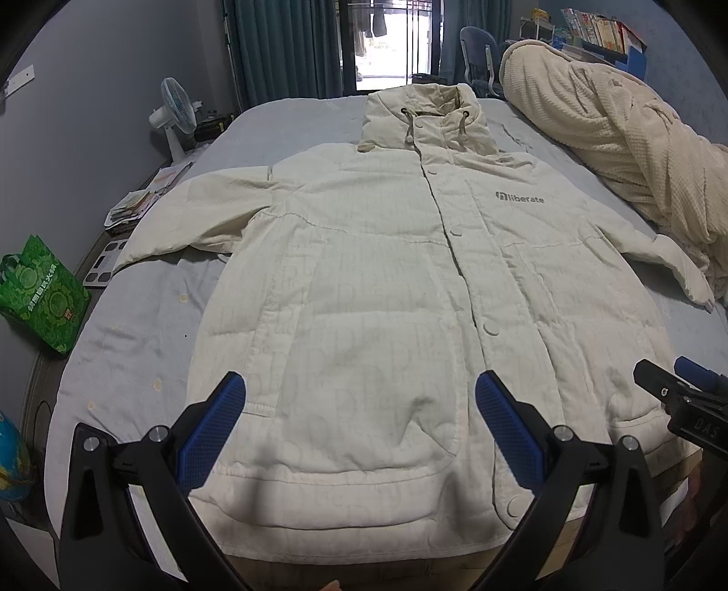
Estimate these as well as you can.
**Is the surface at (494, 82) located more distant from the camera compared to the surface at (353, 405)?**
Yes

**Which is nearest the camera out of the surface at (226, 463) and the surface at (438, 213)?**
In the comparison between the surface at (226, 463) and the surface at (438, 213), the closer to the camera is the surface at (226, 463).

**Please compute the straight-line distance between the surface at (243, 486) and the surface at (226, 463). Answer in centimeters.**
The estimated distance from the surface at (226, 463) to the surface at (243, 486) is 1.9 cm.

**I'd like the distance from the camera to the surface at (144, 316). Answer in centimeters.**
The picture puts the surface at (144, 316) at a depth of 25.4 cm.

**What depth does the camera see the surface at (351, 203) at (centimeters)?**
The depth of the surface at (351, 203) is 33.7 cm.

